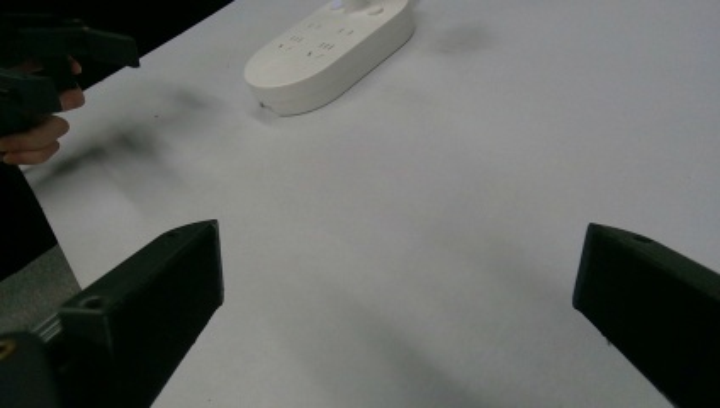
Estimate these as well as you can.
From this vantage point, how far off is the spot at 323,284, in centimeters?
20
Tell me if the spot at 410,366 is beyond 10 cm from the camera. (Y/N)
Y
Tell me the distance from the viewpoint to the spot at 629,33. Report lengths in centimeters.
27
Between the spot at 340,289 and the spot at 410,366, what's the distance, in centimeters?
5
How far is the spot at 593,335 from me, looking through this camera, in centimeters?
15
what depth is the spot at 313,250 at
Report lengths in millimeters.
221
